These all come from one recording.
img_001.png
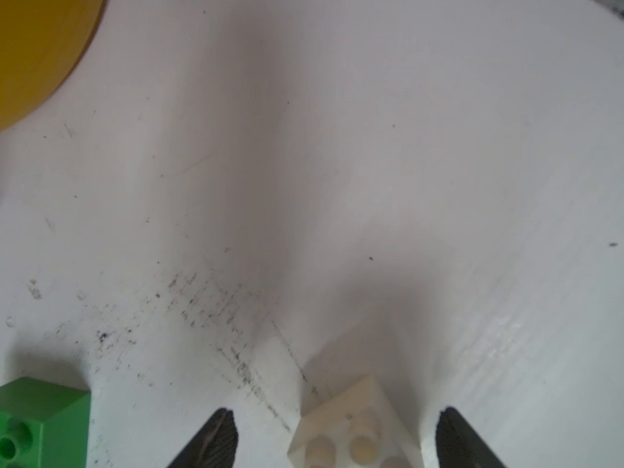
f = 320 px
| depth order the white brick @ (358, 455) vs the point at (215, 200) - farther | point at (215, 200) |
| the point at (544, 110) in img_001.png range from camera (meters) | 0.10 |
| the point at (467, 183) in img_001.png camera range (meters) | 0.10 |
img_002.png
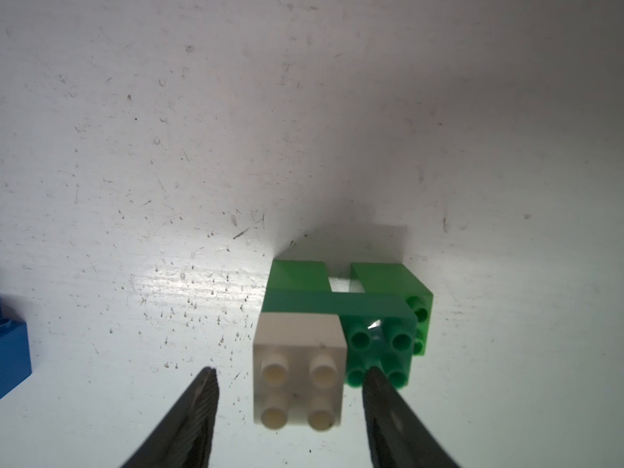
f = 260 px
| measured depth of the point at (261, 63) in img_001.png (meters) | 0.11 |
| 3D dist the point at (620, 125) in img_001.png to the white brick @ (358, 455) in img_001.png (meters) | 0.12 |
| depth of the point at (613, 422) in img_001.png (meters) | 0.09 |
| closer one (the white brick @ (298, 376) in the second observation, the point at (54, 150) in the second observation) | white brick @ (298, 376) in the second observation |
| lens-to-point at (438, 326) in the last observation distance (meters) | 0.18 |
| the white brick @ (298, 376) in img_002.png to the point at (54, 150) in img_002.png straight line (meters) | 0.17 |
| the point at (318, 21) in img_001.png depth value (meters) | 0.11 |
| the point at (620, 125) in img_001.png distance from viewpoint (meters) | 0.09 |
